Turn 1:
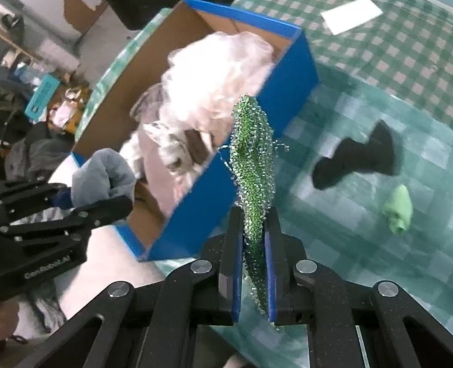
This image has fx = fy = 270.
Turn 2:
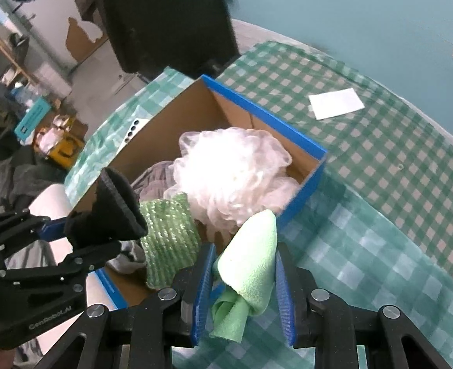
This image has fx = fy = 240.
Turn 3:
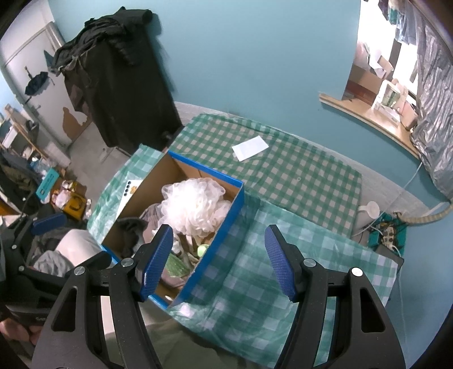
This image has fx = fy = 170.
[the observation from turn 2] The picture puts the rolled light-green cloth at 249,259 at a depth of 10.0cm.
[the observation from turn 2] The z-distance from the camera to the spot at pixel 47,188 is 91.0cm.
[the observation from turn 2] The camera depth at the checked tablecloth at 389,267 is 27.5cm.
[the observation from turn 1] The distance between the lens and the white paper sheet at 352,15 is 65.6cm.
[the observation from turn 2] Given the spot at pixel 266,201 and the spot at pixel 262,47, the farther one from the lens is the spot at pixel 262,47.
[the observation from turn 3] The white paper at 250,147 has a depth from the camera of 97.1cm.
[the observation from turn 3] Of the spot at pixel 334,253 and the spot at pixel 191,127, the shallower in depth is the spot at pixel 334,253.
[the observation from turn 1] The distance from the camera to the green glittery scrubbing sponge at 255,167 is 11.6cm.
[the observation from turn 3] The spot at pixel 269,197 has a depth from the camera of 80.3cm.
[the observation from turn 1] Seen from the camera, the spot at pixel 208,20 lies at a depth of 36.4cm.
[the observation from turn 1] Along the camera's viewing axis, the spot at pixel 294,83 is 28.5cm out.
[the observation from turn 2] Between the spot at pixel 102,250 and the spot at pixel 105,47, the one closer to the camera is the spot at pixel 102,250.
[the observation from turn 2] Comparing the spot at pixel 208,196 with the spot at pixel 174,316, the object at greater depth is the spot at pixel 208,196.
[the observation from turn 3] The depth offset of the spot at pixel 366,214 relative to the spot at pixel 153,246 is 68.8cm.
